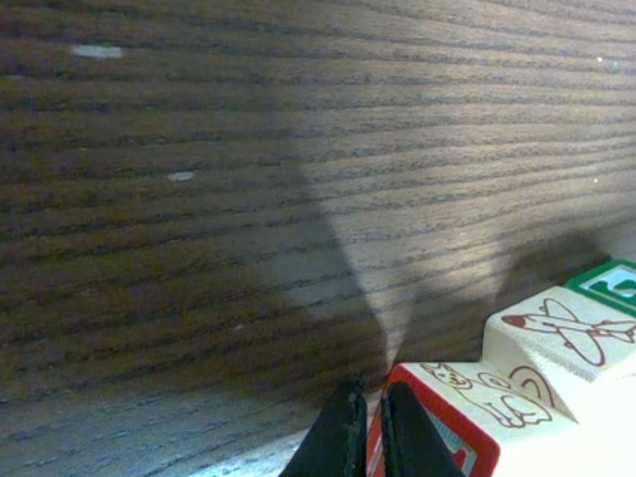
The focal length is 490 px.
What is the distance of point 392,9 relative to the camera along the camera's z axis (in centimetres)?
7.8

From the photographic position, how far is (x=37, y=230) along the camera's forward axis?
6.3 cm

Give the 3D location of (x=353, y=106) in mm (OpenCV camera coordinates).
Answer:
(6, -22, 79)

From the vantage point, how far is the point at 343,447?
0.220 feet

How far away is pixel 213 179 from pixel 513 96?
0.07 m

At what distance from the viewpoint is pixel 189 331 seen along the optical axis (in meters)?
0.08

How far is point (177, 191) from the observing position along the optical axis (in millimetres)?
70

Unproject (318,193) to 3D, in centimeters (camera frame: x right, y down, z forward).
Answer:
(0.0, -0.8, 8.1)

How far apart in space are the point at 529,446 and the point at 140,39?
0.09 m

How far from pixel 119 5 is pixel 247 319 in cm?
4.8

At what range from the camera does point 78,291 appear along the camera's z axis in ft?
0.22

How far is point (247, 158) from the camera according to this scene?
73 mm

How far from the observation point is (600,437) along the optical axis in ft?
0.33

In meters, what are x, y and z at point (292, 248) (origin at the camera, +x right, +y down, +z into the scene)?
(-0.004, 0.002, 0.082)

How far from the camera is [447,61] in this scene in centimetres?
8.6

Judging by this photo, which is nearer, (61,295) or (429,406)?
(61,295)

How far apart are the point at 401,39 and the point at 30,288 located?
0.215ft

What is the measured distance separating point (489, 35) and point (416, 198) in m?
0.03

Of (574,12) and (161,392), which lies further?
(574,12)

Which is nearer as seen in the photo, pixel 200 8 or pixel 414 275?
pixel 200 8
